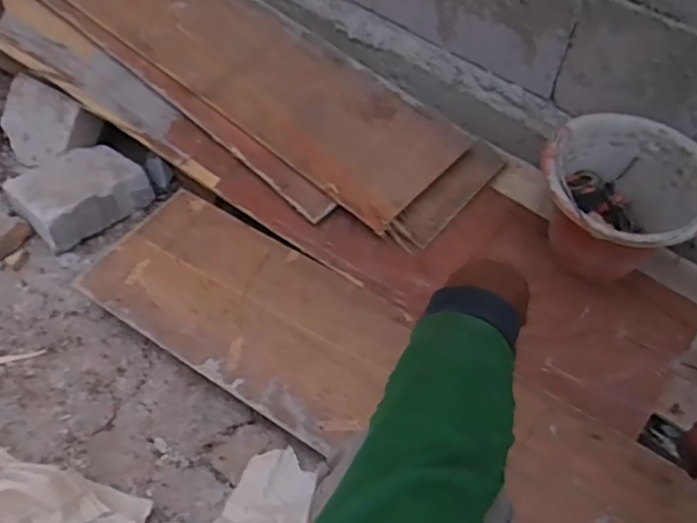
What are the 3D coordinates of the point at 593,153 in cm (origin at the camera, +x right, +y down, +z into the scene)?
(38.2, -16.5, 93.2)

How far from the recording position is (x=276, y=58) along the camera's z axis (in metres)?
1.195

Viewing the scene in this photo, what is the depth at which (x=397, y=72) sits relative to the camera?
1.215 metres

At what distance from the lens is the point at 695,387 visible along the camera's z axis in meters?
0.812

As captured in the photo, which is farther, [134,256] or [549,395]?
[134,256]

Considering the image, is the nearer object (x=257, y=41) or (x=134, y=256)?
(x=134, y=256)

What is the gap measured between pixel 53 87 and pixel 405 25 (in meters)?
0.716

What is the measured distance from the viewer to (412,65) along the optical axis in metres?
1.186

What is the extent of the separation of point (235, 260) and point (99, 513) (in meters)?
0.426

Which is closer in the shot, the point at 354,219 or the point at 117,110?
the point at 354,219

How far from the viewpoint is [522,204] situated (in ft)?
3.468

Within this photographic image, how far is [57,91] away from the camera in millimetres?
1308

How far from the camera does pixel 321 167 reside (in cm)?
105.1

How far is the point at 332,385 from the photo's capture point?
83.1 centimetres

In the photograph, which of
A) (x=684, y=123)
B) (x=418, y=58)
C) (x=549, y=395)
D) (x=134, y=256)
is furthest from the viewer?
(x=418, y=58)

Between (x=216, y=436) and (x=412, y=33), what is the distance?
2.627 feet

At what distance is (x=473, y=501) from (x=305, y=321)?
63.8 cm

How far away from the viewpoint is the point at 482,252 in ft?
3.321

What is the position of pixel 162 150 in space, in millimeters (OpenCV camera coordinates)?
(-335, -194, 1133)

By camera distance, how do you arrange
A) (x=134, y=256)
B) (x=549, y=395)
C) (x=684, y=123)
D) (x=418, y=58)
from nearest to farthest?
(x=549, y=395) < (x=684, y=123) < (x=134, y=256) < (x=418, y=58)

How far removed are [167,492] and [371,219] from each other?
51.8 centimetres

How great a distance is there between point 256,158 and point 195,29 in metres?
0.354

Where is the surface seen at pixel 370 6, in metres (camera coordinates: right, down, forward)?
(0.046, -0.474, 1.192)
